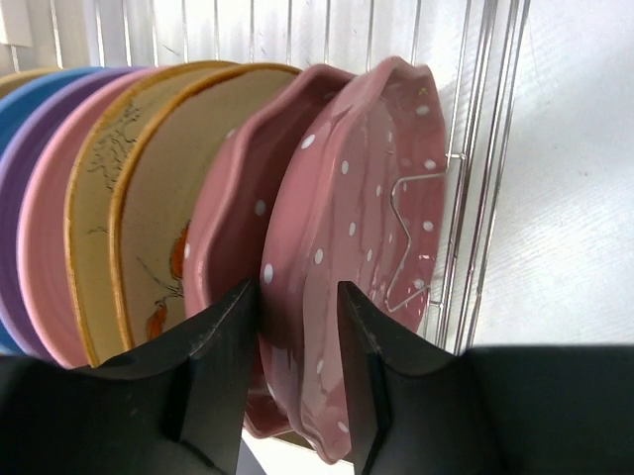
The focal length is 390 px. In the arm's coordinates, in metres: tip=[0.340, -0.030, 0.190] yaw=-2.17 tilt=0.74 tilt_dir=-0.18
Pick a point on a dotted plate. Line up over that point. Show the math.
Dotted plate: pixel (347, 248)
Where the gripper would land: (298, 287)
Error right in the image: about 0.011 m
Error up in the image: about 0.010 m
Image right, in the arm's axes = (cos(yaw), sin(yaw)) = (cos(-2.17), sin(-2.17)) = (-0.564, -0.826)
Image up, in the arm's axes = (-sin(yaw), cos(yaw)) = (0.826, -0.564)
Move = error right * image right + error up * image up = 0.011 * (-0.564, -0.826) + 0.010 * (0.826, -0.564) = (0.002, -0.015) m
Goal = tip + move = (0.340, -0.030) + (0.002, -0.015) = (0.342, -0.045) m
Distance to move = sqrt(0.002^2 + (-0.015)^2) = 0.015 m
Lined up before moving (within 0.02 m)? 0.015 < 0.02, so yes
